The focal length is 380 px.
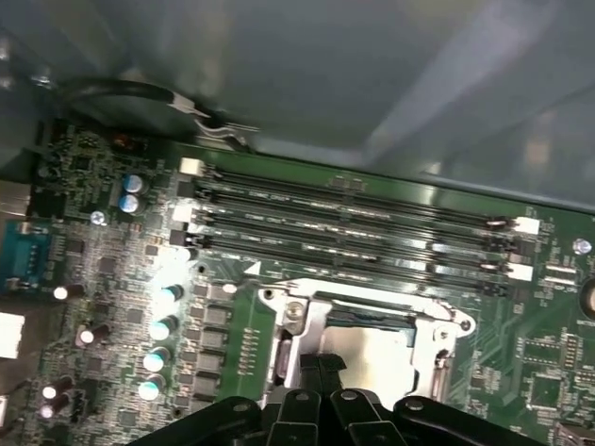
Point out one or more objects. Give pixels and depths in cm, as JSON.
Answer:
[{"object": "green circuit board", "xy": [119, 271], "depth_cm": 16.9}, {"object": "thin silvery cpu cover", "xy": [438, 340], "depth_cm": 17.1}]

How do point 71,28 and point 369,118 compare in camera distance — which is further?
point 369,118

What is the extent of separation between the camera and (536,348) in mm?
179

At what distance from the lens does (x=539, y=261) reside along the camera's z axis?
181mm

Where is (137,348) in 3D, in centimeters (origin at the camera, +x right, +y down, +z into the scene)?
(-7.3, 5.7, 16.8)

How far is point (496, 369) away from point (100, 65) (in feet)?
0.67

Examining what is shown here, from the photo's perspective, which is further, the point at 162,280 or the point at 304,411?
the point at 162,280

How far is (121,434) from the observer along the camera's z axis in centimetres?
16.6

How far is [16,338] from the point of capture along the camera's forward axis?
0.453ft

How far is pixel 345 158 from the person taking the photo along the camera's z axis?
171 mm

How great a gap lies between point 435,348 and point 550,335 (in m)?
0.06

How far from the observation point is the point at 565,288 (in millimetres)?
181

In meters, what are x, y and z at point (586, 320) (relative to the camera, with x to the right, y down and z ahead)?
(0.141, 0.047, 0.181)

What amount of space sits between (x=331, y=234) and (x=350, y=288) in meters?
0.03

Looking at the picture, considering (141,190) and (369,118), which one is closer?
(369,118)

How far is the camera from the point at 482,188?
0.17 metres

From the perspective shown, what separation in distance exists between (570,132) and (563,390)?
0.472ft

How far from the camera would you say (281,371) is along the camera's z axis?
0.545ft
